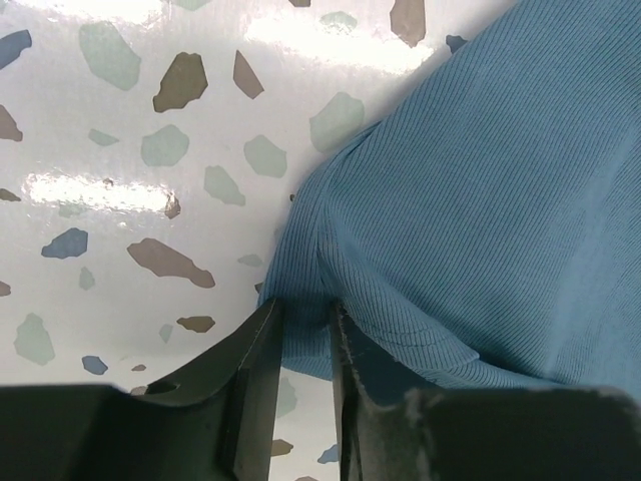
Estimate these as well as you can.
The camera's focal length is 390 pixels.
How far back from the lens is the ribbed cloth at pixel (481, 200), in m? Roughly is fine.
0.14 metres
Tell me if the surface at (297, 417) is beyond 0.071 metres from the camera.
Yep
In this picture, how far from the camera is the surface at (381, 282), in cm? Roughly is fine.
14 centimetres
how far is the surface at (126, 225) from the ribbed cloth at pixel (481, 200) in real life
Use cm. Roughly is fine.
12 centimetres
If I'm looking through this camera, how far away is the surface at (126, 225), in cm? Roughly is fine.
13 centimetres
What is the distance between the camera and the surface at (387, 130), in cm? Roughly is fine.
13 centimetres
